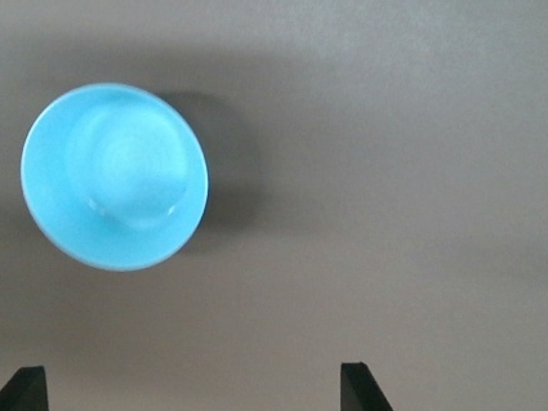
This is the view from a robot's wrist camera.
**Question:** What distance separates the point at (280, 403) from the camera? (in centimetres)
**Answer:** 41.4

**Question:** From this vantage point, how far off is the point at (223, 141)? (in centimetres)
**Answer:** 34.9

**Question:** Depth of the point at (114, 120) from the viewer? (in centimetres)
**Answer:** 34.1

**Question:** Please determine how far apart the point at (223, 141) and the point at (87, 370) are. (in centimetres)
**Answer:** 22.6

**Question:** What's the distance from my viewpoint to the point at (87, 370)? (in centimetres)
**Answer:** 40.5

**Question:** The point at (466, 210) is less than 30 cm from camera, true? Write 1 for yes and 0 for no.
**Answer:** 0

